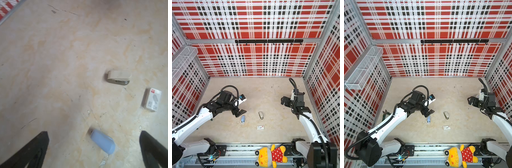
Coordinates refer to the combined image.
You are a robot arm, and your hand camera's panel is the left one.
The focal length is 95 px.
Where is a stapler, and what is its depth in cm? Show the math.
Pixel: (119, 75)
Edge pixels: (107, 75), (129, 78)
Span in the image = √((129 − 107)² + (78 − 75)²) = 22 px
Real span ≈ 5.8 cm
Distance from the camera = focal length × real span ÷ span in the image = 95 × 5.8 ÷ 22 = 25.0 cm
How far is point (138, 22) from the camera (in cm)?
35.0
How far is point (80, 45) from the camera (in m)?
0.331
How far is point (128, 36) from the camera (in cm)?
33.5
